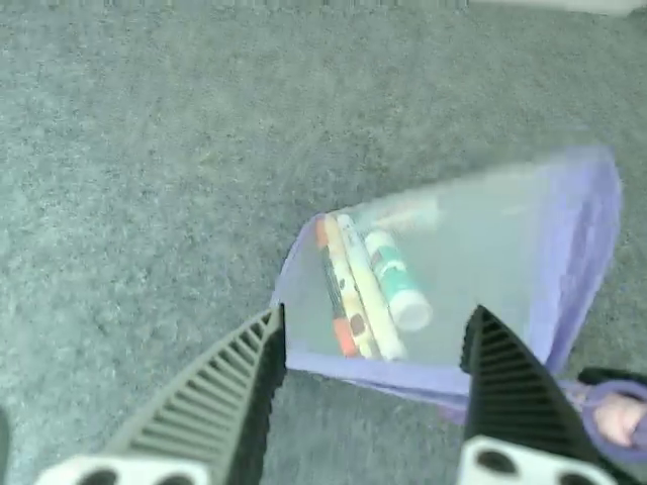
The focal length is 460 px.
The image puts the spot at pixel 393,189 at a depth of 41cm.
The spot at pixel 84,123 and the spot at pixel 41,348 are 17cm apart.
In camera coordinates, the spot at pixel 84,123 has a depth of 36cm.
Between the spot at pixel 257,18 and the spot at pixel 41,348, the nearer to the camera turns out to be the spot at pixel 41,348.
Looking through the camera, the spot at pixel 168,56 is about 40cm away.
